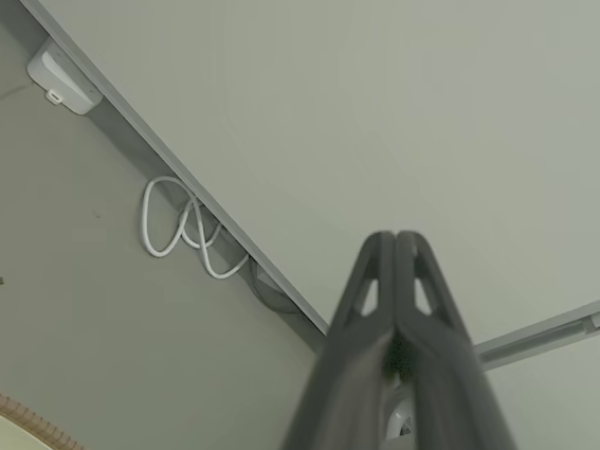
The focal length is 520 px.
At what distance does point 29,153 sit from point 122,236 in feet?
0.51

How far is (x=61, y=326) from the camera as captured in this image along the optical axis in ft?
2.16

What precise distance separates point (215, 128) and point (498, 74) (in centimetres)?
40.4

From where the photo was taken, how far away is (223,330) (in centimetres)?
86.4

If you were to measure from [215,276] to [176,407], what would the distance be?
0.23m

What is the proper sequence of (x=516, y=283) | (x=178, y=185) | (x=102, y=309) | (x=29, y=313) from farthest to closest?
(x=178, y=185) → (x=516, y=283) → (x=102, y=309) → (x=29, y=313)

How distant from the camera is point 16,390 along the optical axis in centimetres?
59.3

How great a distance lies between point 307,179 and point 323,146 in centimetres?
6.2

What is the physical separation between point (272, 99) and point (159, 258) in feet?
0.96

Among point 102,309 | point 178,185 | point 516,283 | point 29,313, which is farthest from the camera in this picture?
point 178,185

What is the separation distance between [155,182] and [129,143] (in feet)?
0.23

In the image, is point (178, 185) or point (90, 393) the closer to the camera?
point (90, 393)

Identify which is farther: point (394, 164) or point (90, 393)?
point (394, 164)

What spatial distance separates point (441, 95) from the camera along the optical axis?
0.67 m

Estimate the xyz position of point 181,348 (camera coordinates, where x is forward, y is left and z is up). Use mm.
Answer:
(784, 162, -175)

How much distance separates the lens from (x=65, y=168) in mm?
759

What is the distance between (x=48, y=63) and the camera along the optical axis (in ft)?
2.54

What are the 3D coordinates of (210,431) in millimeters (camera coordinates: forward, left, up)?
(762, 120, -286)

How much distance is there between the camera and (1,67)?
2.456ft

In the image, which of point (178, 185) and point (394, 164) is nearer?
point (394, 164)

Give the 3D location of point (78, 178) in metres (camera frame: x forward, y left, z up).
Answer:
(0.770, 0.292, 0.064)

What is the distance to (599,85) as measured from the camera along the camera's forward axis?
1.999 ft

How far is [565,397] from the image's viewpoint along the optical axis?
936 mm
